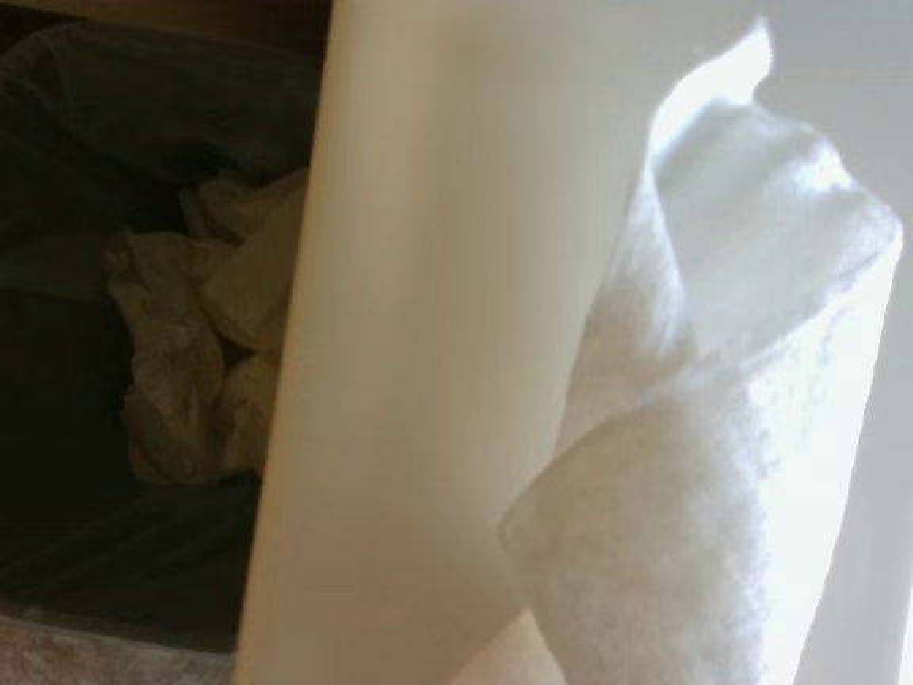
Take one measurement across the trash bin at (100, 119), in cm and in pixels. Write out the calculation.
Actual span ≈ 36.6 cm
Edge pixels: (67, 626), (156, 34)
Span in the image = sqrt((156 - 67)^2 + (626 - 34)^2) = 599 px
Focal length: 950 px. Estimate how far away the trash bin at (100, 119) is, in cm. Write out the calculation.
Depth = focal length * actual span / span in the image = 950 * 36.6 / 599 = 58.0 cm
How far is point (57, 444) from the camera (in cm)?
72.3
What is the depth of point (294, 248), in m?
0.749
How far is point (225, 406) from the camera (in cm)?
78.3
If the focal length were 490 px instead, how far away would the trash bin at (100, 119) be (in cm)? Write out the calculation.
Depth = focal length * actual span / span in the image = 490 * 36.6 / 599 = 29.9 cm
